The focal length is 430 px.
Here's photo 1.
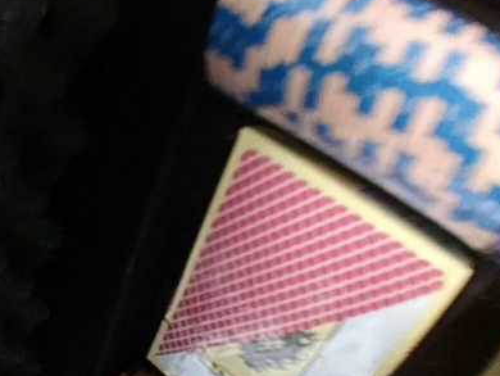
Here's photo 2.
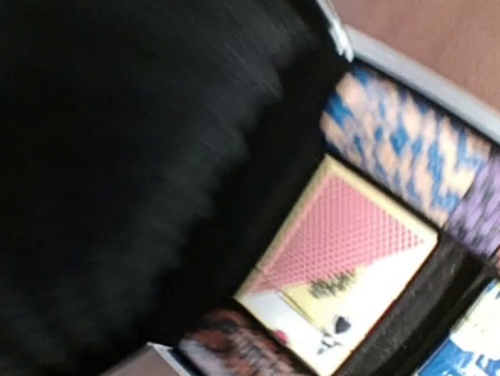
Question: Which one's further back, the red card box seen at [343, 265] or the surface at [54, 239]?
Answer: The red card box seen at [343, 265].

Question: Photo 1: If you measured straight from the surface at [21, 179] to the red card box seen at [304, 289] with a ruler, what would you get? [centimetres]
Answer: 7.7 cm.

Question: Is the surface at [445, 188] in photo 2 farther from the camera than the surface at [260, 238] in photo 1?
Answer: Yep.

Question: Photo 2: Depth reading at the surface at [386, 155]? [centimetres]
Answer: 17.8 cm.

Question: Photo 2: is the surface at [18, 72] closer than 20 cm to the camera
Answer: Yep.

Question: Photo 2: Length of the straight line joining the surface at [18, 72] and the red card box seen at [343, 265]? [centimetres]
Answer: 16.7 cm.

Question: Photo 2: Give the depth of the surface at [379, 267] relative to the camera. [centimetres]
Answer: 19.4 cm.

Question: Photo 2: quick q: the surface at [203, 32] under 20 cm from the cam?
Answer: Yep.

